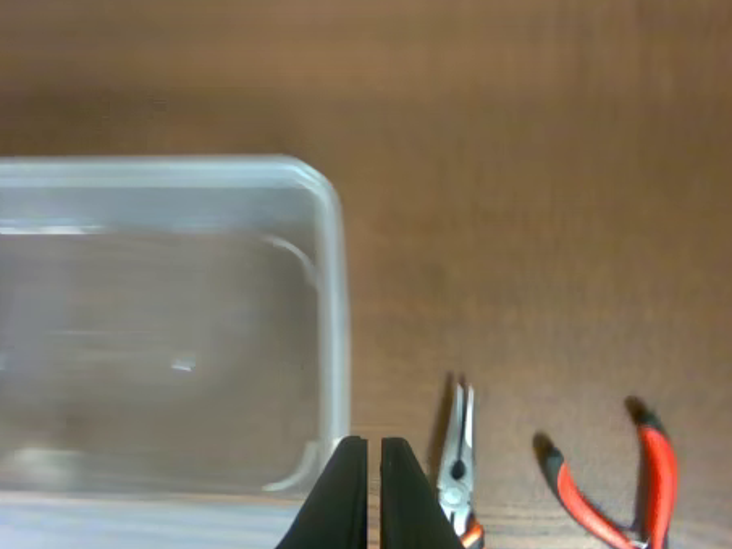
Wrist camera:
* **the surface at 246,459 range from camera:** 0.312 meters
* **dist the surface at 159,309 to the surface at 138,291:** 0.017 meters
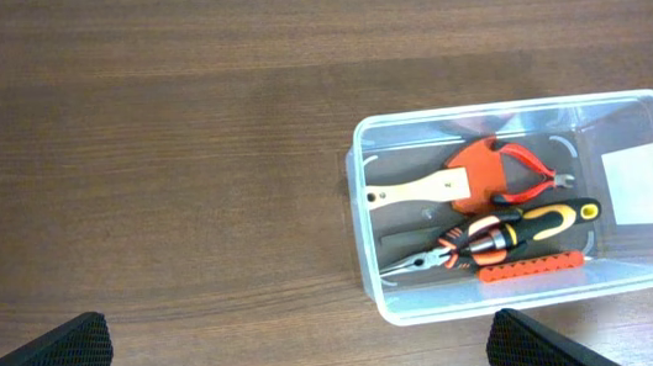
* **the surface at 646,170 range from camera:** 0.430 meters
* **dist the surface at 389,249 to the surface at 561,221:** 0.188 meters
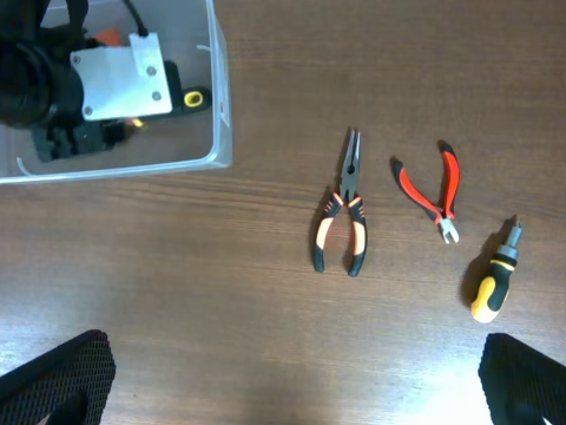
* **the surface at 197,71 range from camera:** 0.477 meters
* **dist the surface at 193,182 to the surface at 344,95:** 0.211 meters
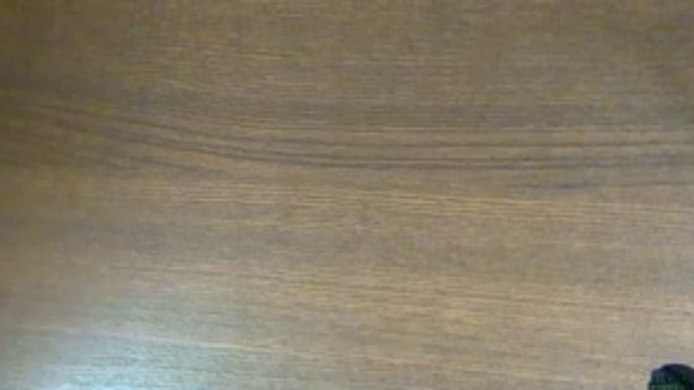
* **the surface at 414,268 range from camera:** 0.427 meters
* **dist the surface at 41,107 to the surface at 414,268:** 0.241 meters
